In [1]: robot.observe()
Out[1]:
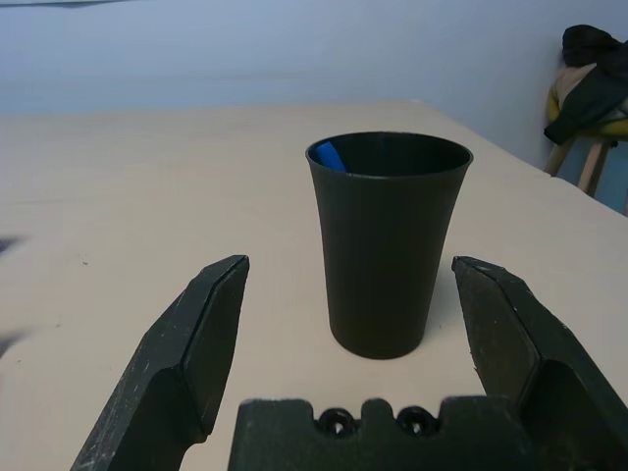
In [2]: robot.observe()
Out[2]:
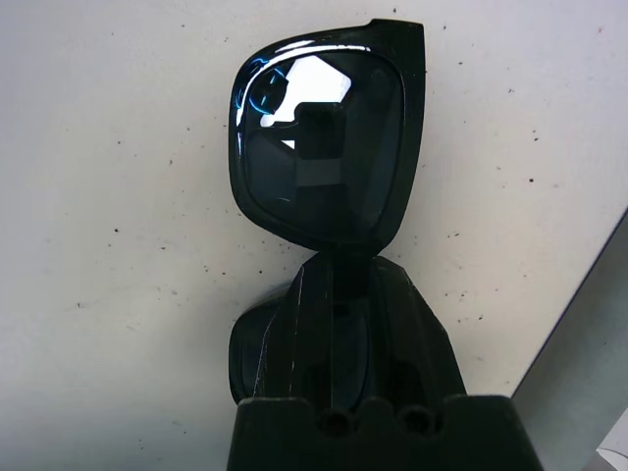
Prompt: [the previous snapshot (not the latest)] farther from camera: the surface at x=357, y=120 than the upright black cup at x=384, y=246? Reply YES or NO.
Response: YES

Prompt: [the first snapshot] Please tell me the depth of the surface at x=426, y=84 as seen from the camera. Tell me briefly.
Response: The surface at x=426, y=84 has a depth from the camera of 1.300 m.

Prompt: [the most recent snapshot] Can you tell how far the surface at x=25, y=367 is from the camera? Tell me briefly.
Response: Measured from the camera, the surface at x=25, y=367 is 0.143 m away.

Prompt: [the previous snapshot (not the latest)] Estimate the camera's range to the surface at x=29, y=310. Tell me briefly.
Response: Measured from the camera, the surface at x=29, y=310 is 0.278 m away.

